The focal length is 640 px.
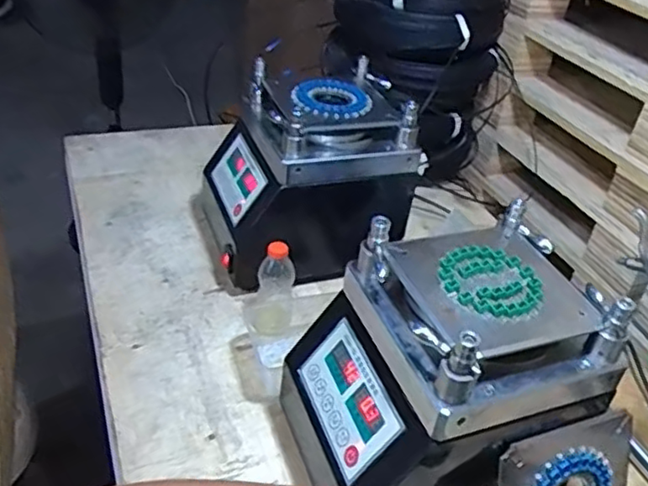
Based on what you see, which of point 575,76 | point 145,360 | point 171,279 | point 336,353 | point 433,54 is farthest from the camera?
point 575,76

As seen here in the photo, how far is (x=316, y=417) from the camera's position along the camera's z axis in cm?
69.4

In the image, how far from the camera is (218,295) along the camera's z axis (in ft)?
3.23

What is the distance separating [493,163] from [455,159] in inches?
6.92

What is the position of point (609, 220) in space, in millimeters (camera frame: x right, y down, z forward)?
(527, -42, 1146)

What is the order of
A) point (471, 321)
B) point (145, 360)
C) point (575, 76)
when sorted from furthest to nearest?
point (575, 76), point (145, 360), point (471, 321)

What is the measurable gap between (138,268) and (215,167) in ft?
0.66

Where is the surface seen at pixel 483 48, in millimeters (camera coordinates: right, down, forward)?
(314, -383, 1228)

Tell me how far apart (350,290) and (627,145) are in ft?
2.22

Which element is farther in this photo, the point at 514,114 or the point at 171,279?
the point at 514,114

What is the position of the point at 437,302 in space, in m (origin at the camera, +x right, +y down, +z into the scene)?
(0.109, 0.057, 0.604)

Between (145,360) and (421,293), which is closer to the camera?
(421,293)

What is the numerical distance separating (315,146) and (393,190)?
7.85 inches

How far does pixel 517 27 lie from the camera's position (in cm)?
128.9

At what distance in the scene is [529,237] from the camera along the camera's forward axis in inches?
27.81

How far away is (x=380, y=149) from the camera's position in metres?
0.93

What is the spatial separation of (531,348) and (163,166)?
3.006ft

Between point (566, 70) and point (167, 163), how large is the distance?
2.824 feet

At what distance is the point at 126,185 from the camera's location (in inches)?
47.25

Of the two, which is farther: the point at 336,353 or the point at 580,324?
the point at 336,353

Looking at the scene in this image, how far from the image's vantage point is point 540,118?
4.647 ft

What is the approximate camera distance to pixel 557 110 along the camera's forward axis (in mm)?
1214

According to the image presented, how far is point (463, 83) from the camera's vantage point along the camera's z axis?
1242mm
